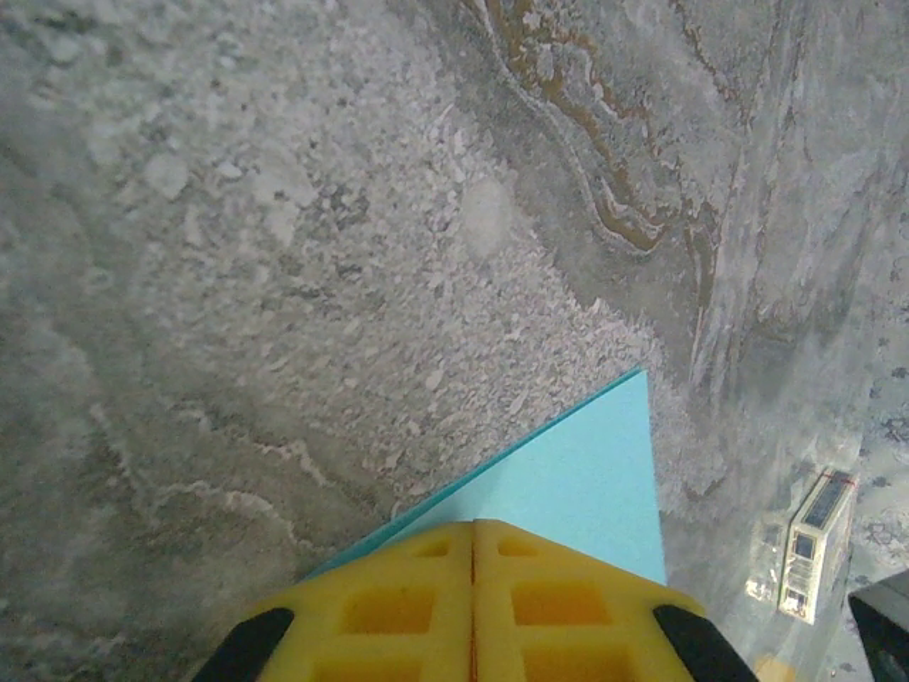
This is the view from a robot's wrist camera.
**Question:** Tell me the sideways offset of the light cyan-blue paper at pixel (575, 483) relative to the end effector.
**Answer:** Right by 2.3 centimetres

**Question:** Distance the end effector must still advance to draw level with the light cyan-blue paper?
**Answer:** 2.7 centimetres

